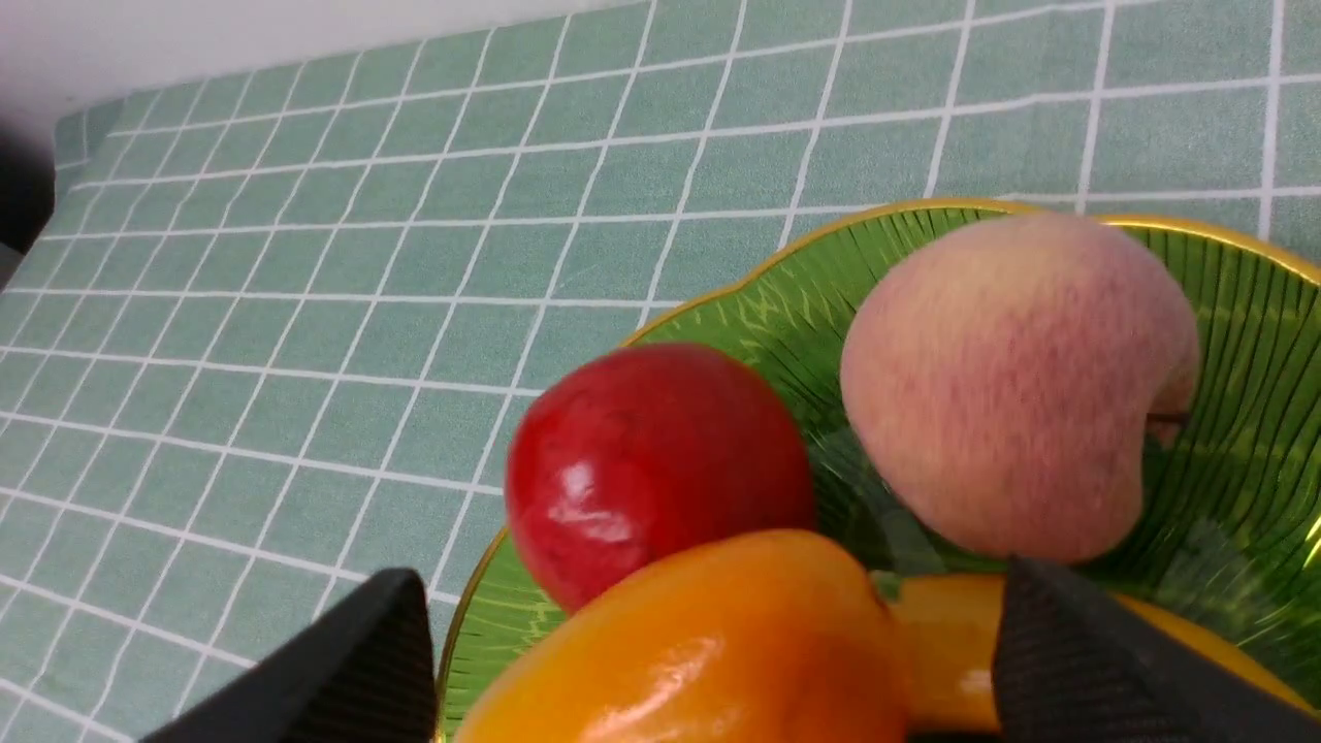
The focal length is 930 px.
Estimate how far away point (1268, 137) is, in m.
0.28
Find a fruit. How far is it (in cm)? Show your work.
Location: (1020, 362)
Endpoints: (942, 534), (1088, 220)
Span in pixels = sqrt((1088 - 942)^2 + (534 - 220)^2) = 346 px
Physical span: about 7.9 cm
Depth = focal length * physical span / span in pixels = 930 * 7.9 / 346 = 21.2 cm
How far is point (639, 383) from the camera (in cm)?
23.3
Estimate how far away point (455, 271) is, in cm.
42.0
